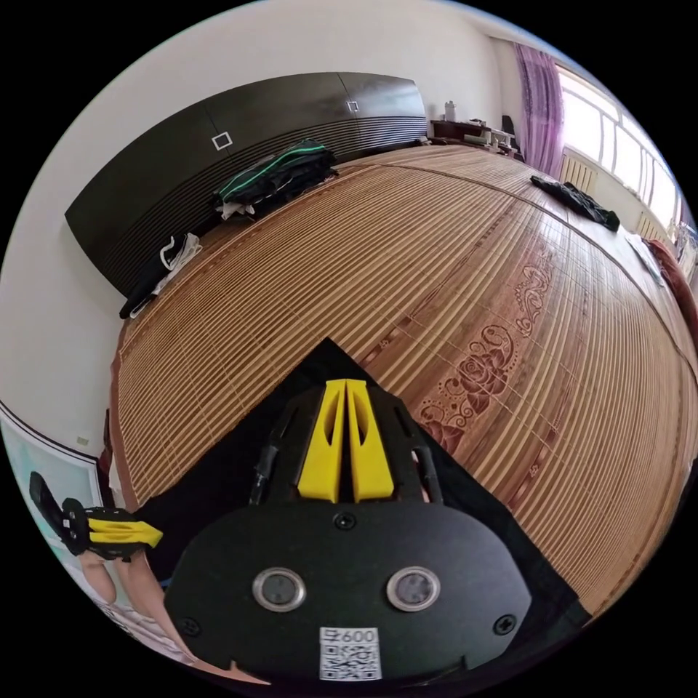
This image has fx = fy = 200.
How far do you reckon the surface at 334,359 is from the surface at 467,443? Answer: 17.8 centimetres
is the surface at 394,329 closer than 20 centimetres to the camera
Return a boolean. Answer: False
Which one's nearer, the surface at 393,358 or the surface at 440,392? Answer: The surface at 440,392
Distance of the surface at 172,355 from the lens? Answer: 33.9 centimetres
